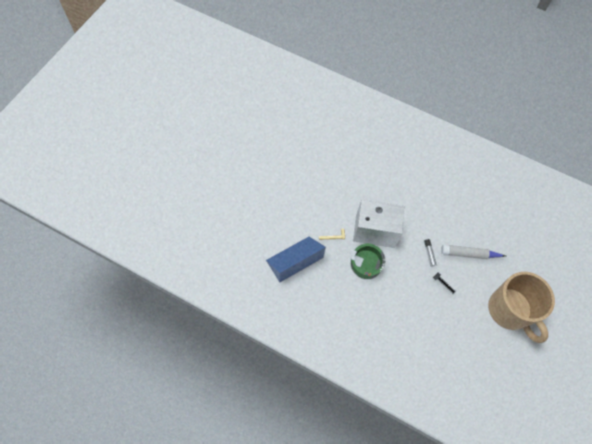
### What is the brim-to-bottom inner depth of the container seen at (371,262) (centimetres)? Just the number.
1.7

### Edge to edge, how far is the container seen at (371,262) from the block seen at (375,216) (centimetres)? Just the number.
0.8

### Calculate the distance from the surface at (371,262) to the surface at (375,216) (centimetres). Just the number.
7.5

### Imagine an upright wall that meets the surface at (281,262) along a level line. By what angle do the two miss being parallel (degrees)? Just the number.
42

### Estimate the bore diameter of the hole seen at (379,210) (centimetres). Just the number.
1.2

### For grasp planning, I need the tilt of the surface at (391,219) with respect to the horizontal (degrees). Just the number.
0

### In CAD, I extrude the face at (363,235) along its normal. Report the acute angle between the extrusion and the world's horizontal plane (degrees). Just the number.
0

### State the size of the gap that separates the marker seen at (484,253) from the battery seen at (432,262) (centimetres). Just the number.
1.2

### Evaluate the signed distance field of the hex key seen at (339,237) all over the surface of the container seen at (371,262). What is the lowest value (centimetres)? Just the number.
2.6

